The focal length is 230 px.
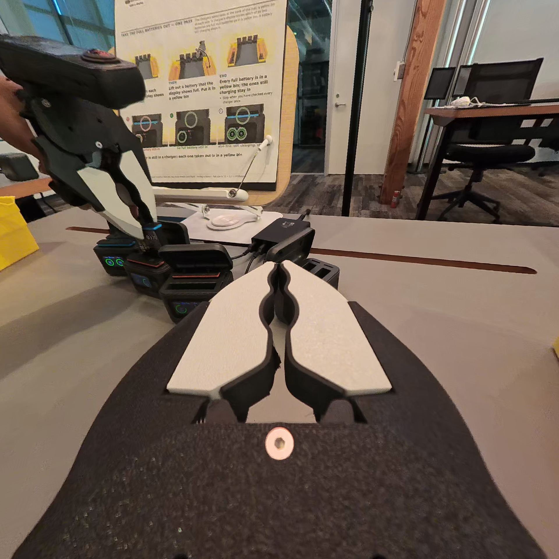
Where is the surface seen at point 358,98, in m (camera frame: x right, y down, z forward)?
(0.404, -0.921, 1.195)

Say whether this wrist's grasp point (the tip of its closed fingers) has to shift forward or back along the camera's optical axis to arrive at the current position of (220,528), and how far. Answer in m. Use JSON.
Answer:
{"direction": "back", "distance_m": 0.105}

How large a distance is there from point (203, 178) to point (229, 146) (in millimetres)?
61

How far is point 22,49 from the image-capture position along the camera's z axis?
0.171 metres

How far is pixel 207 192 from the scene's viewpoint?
1.146 feet

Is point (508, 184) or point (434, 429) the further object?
point (508, 184)

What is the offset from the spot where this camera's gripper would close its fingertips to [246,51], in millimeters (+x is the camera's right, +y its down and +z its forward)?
(-46, -303, 177)

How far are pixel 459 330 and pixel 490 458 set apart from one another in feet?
0.399

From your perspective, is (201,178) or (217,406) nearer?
(217,406)

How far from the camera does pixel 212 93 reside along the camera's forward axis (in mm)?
343

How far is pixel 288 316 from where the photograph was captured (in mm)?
105

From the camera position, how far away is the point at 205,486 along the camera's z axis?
0.043 m

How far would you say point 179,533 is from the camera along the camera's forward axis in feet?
0.127

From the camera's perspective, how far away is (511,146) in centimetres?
168.4

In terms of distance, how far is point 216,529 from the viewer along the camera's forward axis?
0.128 feet

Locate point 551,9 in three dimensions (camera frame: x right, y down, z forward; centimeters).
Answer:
(298.4, -295.8, 257.2)

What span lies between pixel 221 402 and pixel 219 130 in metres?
0.392

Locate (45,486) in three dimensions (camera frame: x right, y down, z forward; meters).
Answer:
(-0.162, 0.143, 0.162)

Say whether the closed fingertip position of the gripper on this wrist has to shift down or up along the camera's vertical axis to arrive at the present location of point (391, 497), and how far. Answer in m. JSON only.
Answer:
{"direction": "down", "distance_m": 0.048}

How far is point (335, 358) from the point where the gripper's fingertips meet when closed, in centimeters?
8.1

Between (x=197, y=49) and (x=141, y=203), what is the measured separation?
0.250 meters

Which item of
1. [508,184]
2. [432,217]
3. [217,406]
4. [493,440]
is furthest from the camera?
[508,184]

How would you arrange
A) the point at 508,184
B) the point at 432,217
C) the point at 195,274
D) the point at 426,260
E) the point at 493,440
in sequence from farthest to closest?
the point at 508,184 > the point at 432,217 > the point at 426,260 > the point at 195,274 > the point at 493,440

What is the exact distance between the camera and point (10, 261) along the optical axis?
1.399 feet

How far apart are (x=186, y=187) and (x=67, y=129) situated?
0.170 m

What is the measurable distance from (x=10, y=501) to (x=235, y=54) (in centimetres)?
50.5

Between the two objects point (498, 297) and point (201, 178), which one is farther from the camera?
point (201, 178)
